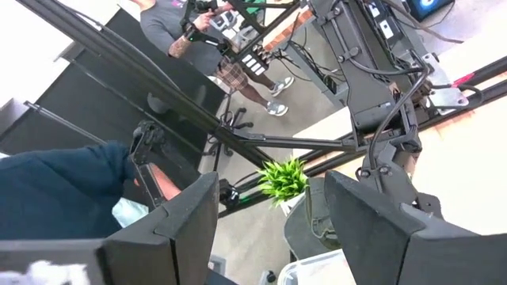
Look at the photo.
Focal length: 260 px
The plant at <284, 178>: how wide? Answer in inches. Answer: About 4.5in.
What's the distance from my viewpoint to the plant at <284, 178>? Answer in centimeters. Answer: About 60.9cm.
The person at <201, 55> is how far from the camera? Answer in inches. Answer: About 77.3in.
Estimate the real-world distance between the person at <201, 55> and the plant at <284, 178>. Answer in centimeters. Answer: About 161.5cm.
